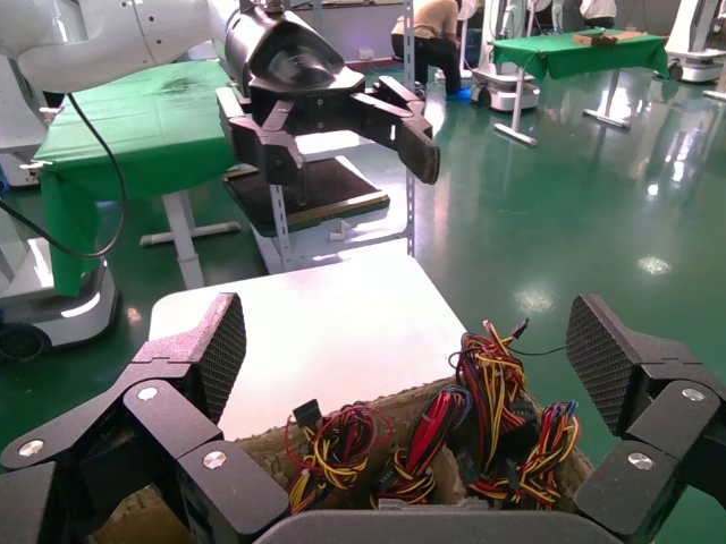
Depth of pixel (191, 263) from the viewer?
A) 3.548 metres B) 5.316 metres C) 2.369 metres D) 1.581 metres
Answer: D)
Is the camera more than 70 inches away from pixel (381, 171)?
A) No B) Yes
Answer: B)
